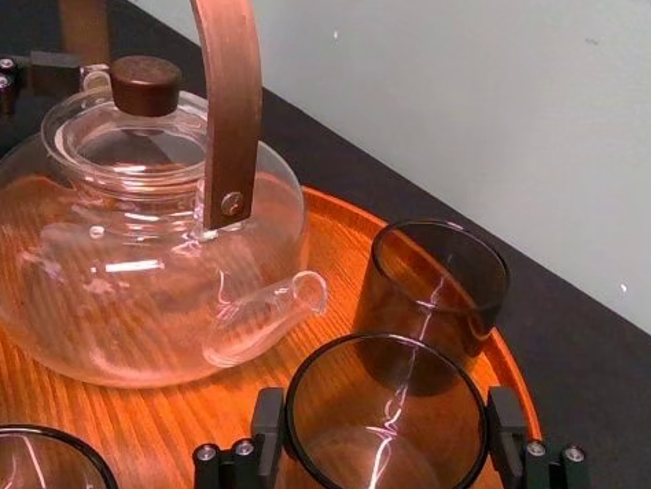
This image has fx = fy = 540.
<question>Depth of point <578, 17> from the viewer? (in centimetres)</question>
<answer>30.9 cm</answer>
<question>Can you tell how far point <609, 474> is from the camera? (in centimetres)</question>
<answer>24.1 cm</answer>
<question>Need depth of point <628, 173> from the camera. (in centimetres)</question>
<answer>31.5 cm</answer>
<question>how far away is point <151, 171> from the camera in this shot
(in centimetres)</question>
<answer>21.1 cm</answer>
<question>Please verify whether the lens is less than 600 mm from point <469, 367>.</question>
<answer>Yes</answer>
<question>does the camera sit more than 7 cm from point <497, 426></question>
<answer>Yes</answer>
